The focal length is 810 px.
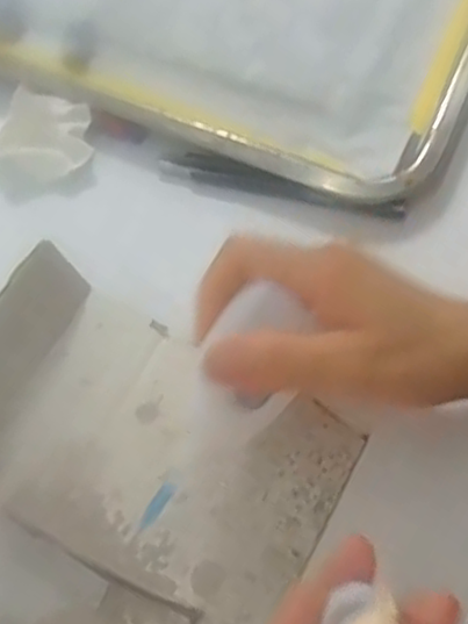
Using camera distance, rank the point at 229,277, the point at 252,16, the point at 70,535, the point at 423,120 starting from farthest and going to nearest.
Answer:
1. the point at 252,16
2. the point at 423,120
3. the point at 70,535
4. the point at 229,277

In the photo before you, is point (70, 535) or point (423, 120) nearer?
point (70, 535)

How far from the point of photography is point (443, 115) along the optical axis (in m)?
0.432

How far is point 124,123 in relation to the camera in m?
0.444

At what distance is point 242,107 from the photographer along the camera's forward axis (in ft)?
1.483

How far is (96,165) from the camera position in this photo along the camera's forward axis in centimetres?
44.7

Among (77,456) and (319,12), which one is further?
(319,12)

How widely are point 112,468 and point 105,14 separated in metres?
0.271

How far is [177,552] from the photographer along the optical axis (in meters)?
0.366

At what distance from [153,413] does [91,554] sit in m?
0.068

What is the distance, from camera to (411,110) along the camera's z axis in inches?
17.58

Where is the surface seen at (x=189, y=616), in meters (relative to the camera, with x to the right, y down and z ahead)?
(-0.018, 0.128, 0.353)

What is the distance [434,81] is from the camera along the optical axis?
0.448m

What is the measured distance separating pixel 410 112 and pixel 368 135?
0.029 m

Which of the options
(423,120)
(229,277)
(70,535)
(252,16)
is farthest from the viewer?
(252,16)

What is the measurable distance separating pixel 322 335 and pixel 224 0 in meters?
0.270

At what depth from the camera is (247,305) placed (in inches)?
12.48

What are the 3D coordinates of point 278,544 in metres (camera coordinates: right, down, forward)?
(0.020, 0.102, 0.364)

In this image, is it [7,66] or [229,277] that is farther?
[7,66]

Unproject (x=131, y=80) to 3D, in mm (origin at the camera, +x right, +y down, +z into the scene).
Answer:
(-58, -132, 464)

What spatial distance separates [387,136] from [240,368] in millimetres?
192

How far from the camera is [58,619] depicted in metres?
0.357

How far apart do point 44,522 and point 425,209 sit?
0.240m
